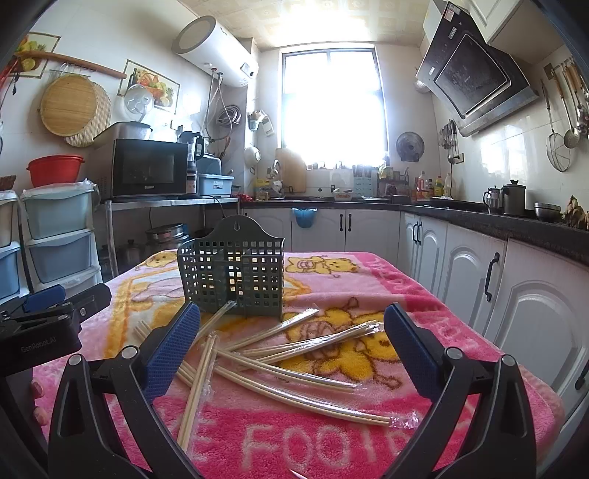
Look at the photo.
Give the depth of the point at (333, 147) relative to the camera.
Somewhere near 217.1 cm.
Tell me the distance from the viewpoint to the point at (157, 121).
Around 122.7 cm.
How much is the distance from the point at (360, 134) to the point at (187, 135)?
168.0 cm or so.
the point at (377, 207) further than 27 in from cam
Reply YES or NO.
YES
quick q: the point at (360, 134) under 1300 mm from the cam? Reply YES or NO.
NO
